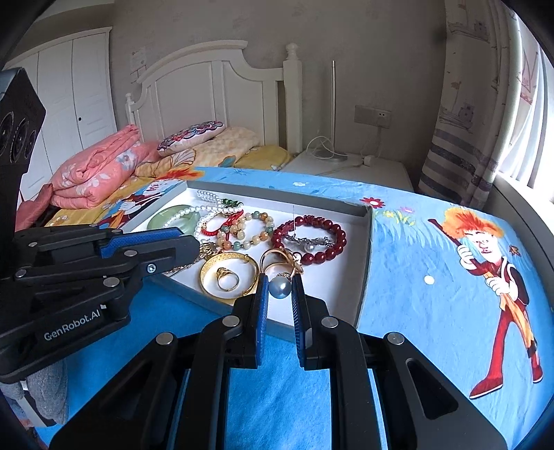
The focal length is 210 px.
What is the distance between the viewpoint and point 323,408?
0.344ft

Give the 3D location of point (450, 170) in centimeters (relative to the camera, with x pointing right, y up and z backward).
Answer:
(58.4, 20.1, -52.9)

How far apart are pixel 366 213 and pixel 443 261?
0.385 feet

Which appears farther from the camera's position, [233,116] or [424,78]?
[233,116]

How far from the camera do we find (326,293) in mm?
183

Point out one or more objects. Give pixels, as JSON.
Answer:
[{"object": "gold ring", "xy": [227, 281]}]

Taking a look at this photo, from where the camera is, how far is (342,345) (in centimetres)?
6.4

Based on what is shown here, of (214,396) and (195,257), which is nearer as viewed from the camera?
(214,396)

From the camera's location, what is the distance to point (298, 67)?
79.2 cm

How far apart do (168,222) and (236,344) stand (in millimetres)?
221

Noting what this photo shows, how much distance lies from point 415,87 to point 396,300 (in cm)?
100.2

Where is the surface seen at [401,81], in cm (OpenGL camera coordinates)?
(55.5, 66.9, -67.3)

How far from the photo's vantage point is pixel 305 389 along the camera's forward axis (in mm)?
118

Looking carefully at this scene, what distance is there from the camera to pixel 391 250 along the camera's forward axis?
22.4 cm

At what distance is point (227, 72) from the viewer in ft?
3.002

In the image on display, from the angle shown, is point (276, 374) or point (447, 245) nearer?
point (276, 374)

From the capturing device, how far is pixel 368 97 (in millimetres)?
792

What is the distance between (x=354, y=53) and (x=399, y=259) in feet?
3.214
